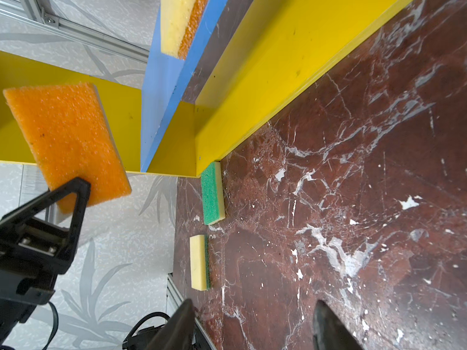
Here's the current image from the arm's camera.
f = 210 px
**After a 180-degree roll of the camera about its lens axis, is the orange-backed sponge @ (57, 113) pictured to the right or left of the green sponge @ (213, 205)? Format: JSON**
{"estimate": "right"}

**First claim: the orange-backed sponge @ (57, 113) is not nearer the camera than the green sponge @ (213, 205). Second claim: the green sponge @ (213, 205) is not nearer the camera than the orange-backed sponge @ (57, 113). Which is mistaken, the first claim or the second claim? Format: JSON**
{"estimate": "the first claim"}

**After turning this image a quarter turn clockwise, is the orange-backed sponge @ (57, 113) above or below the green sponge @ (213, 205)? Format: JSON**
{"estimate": "above"}

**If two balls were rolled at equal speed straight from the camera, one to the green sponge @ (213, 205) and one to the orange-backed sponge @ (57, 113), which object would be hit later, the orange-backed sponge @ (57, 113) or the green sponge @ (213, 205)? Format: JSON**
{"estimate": "the green sponge"}

